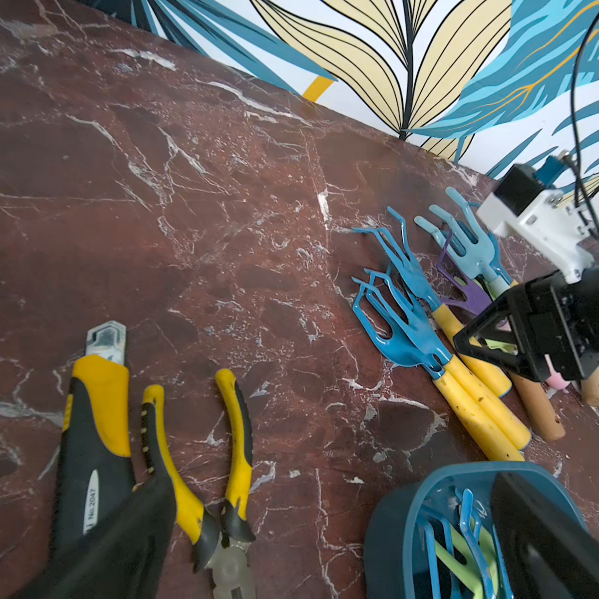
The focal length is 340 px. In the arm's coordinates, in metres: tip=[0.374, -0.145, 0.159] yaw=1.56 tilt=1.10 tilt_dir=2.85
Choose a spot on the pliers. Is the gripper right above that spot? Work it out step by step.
Pliers: at (221, 537)
Spot straight below the gripper: (224, 506)
Offset right in the image ~ 0.000 m
Offset up in the image ~ -0.015 m
Image right, in the arm's axes = (cos(yaw), sin(yaw)) = (cos(1.56), sin(1.56)) = (0.011, 1.000)
Image up, in the arm's axes = (-sin(yaw), cos(yaw)) = (-1.000, 0.011)
Move = offset right * image right + offset up * image up = 0.000 * (0.011, 1.000) + (-0.015) * (-1.000, 0.011) = (0.015, 0.000) m
Target = tip + move = (0.374, -0.145) + (0.015, 0.000) = (0.389, -0.145) m
Length of the move = sqrt(0.015**2 + 0.000**2) = 0.015 m
Lined up (within 0.02 m)? 0.015 < 0.02, so yes
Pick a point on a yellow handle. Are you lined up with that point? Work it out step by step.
Yellow handle: at (484, 431)
Spot straight below the gripper: (224, 506)
Offset right in the image ~ 0.215 m
Offset up in the image ~ 0.055 m
Image right, in the arm's axes = (cos(yaw), sin(yaw)) = (cos(1.56), sin(1.56)) = (0.011, 1.000)
Image up, in the arm's axes = (-sin(yaw), cos(yaw)) = (-1.000, 0.011)
Move = offset right * image right + offset up * image up = 0.215 * (0.011, 1.000) + 0.055 * (-1.000, 0.011) = (-0.053, 0.216) m
Target = tip + move = (0.374, -0.145) + (-0.053, 0.216) = (0.321, 0.071) m
Length of the move = sqrt((-0.053)**2 + 0.216**2) = 0.222 m
Lined up (within 0.02 m)? 0.222 >= 0.02, so no
